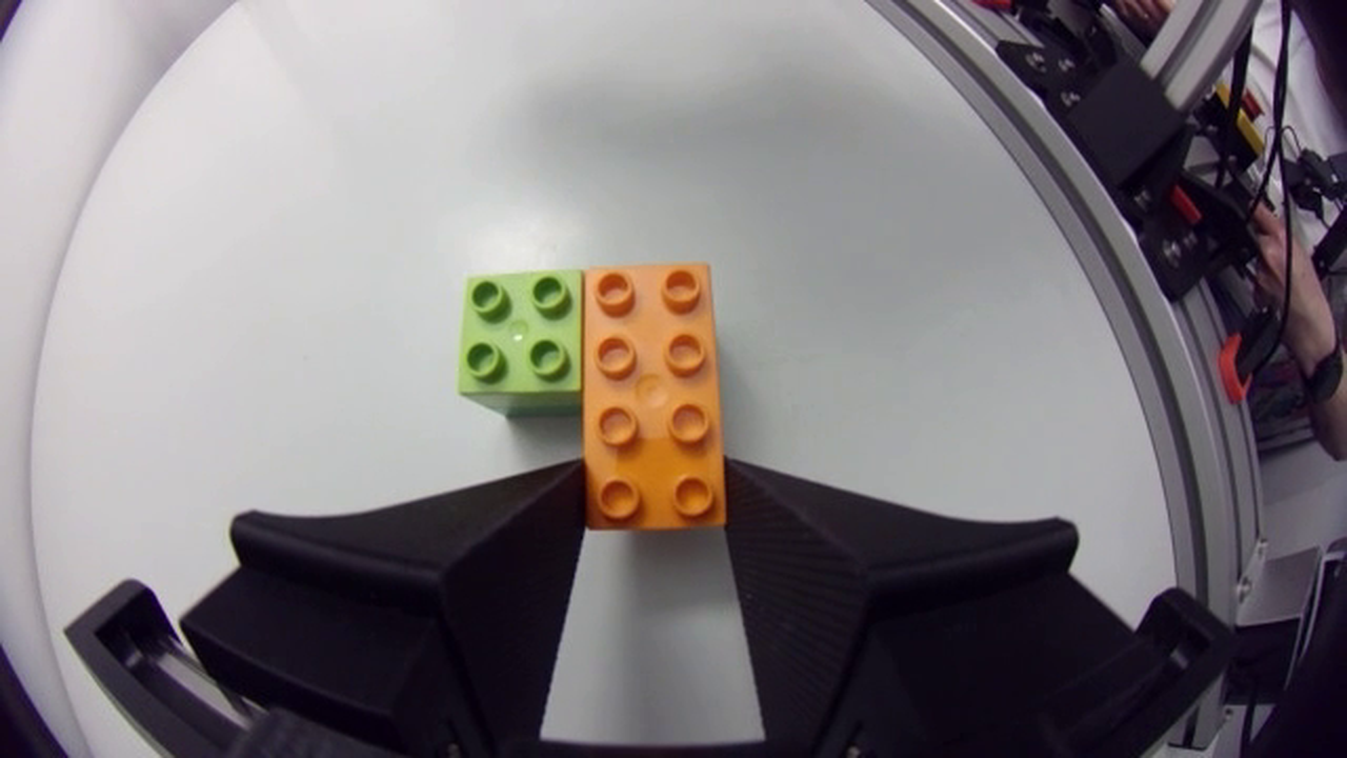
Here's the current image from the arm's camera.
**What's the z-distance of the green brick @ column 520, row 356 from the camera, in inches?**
4.5 inches.

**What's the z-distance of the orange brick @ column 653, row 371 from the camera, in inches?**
4.4 inches.

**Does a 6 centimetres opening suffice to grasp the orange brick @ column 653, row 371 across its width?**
Yes.

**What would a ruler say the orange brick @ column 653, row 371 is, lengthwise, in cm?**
6.3 centimetres.

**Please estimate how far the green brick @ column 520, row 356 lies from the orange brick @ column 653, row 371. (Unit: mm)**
33 millimetres.

